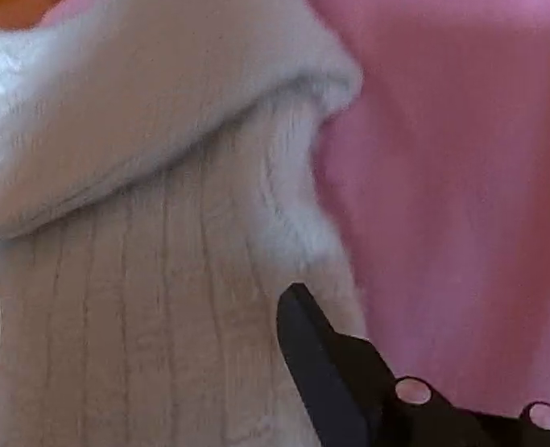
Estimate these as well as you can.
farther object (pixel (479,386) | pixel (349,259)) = pixel (349,259)
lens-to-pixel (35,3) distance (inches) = 16.7
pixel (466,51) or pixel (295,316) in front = pixel (295,316)
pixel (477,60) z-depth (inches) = 6.3
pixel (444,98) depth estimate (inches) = 6.4
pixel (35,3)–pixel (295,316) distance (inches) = 18.3
